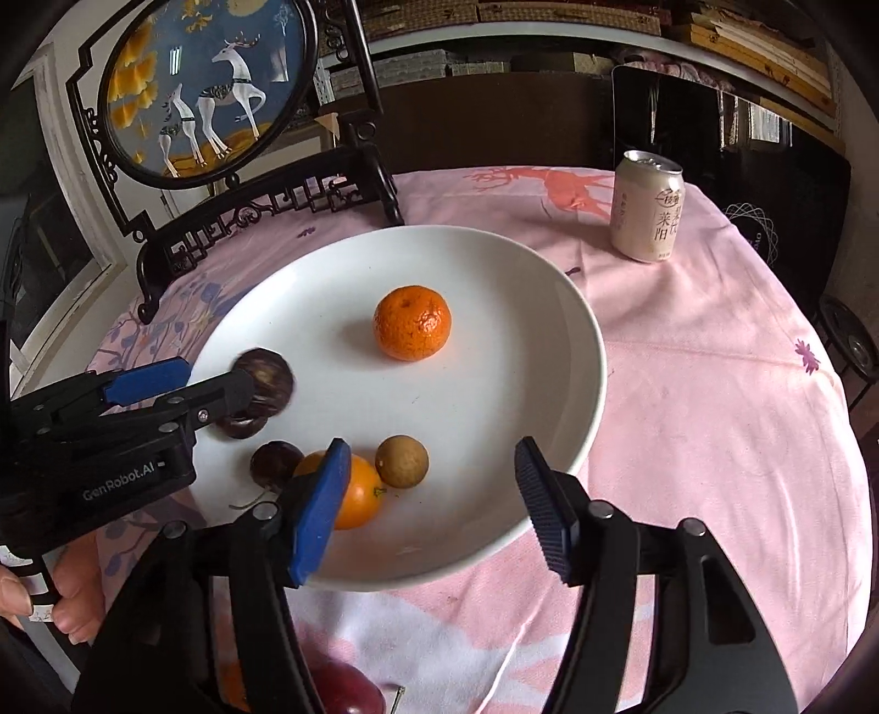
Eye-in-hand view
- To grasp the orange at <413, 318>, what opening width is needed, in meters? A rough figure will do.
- 0.04m
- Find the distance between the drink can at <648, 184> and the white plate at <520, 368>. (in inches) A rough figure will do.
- 7in
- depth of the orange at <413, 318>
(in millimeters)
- 186mm
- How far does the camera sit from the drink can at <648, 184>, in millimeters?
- 198mm
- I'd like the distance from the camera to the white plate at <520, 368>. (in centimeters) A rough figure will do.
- 19cm
